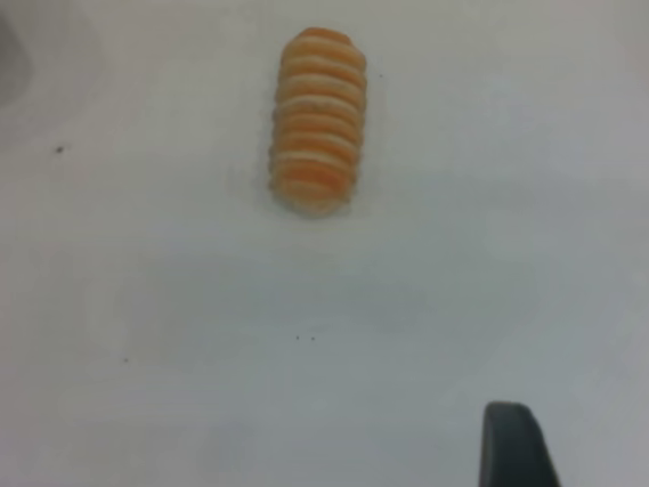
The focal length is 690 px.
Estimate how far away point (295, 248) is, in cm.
47.4
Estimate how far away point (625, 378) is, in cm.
43.9
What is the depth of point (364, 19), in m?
0.56
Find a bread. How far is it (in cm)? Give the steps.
Position in the image: (321, 96)
Edge pixels: (275, 117), (361, 126)
Size in pixels = sqrt((361 - 275)^2 + (126 - 117)^2) = 86 px
True size: about 6.0 cm
Distance = focal length * true size / size in pixels = 690 * 6.0 / 86 = 48.1 cm
